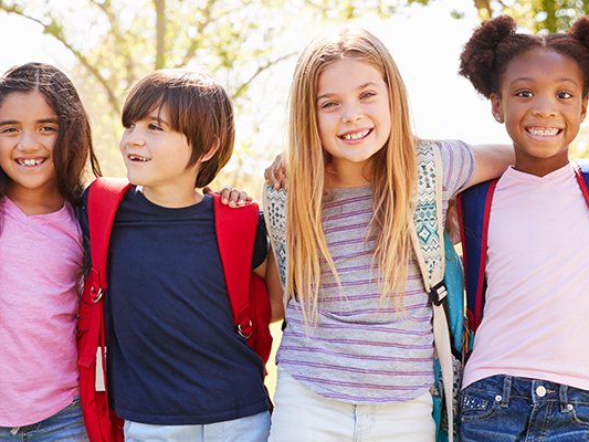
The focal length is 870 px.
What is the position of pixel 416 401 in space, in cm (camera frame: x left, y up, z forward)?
(-35, -53, 264)

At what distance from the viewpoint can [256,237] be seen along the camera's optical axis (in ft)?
9.38

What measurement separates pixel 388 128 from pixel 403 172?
0.46 feet

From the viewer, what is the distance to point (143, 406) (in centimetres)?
261

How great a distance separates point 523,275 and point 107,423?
1.34 m

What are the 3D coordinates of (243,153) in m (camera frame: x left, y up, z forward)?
(0.55, 0.72, 9.28)

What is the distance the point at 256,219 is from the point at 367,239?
0.37 metres

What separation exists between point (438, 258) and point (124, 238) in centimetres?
97

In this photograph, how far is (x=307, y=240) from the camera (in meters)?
2.64

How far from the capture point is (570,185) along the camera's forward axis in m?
2.84

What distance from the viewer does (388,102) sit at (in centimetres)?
271

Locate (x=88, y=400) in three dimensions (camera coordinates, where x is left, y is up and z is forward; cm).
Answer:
(64, -56, 265)

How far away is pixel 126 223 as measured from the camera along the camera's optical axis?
2744 mm

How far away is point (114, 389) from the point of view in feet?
8.80

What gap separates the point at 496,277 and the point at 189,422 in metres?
1.03

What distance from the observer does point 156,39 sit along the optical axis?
1095 centimetres

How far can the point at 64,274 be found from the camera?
274 cm

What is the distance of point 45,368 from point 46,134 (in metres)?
0.78
